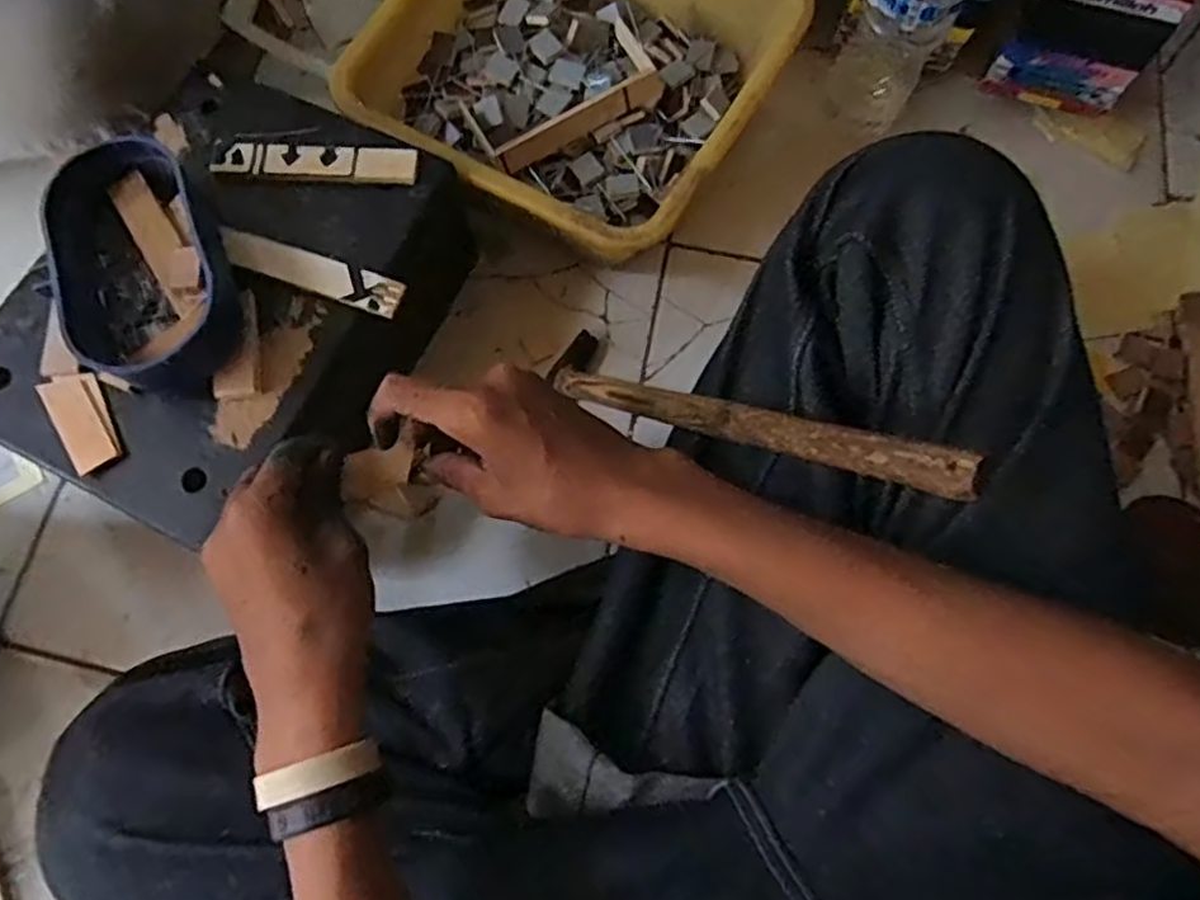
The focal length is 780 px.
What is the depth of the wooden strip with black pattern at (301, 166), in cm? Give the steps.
Edge pixels: (215, 159), (419, 167)
Actual span ≈ 13.2 cm
Span in the image = √((419 − 215)² + (167 − 159)²) = 204 px
Depth = focal length × actual span / span in the image = 780 × 13.2 / 204 = 50.5 cm
